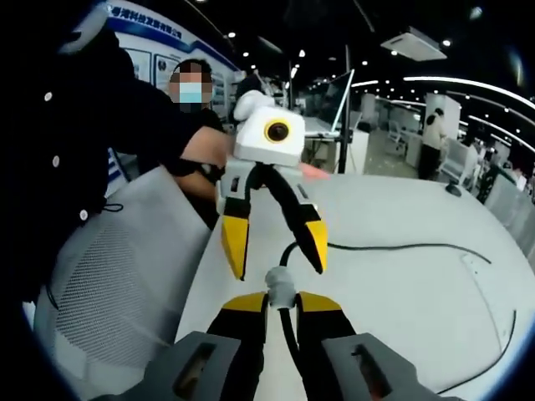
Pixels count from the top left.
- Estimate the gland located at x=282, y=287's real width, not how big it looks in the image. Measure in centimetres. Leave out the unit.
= 1.8
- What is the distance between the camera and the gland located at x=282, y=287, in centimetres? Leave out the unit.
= 10.7
